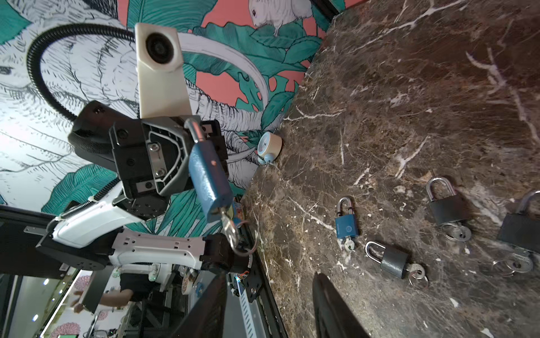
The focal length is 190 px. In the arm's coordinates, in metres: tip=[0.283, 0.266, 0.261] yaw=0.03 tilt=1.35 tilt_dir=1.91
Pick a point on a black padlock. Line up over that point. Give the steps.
Black padlock: at (449, 208)
Where the gripper would land: (444, 319)
Offset right in the image ≈ 0.063 m
Offset up in the image ≈ 0.095 m
Image right, in the arm's axes = (cos(yaw), sin(yaw)) = (cos(0.03), sin(0.03)) = (1.000, 0.030)
Image up, in the arm's axes = (-sin(yaw), cos(yaw)) = (-0.030, 1.000)
Move = offset right · image right + offset up · image up = 0.063 · (1.000, 0.030) + 0.095 · (-0.030, 1.000) = (0.060, 0.097) m
Goal = tip + move = (0.283, 0.266) + (0.060, 0.097) = (0.343, 0.363) m
Length of the move = √(0.060² + 0.097²) = 0.114 m
Already lined up (within 0.02 m)? 0.114 ≥ 0.02, so no
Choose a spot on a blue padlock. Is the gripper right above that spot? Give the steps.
Blue padlock: at (346, 221)
Where the gripper would land: (444, 319)
Offset right in the image ≈ -0.070 m
Offset up in the image ≈ 0.138 m
Image right, in the arm's axes = (cos(yaw), sin(yaw)) = (cos(0.03), sin(0.03)) = (1.000, 0.030)
Image up, in the arm's axes = (-sin(yaw), cos(yaw)) = (-0.030, 1.000)
Move = offset right · image right + offset up · image up = -0.070 · (1.000, 0.030) + 0.138 · (-0.030, 1.000) = (-0.074, 0.136) m
Goal = tip + move = (0.283, 0.266) + (-0.074, 0.136) = (0.209, 0.402) m
Length of the move = √((-0.074)² + 0.136²) = 0.155 m
Lined up (within 0.02 m)? 0.155 ≥ 0.02, so no
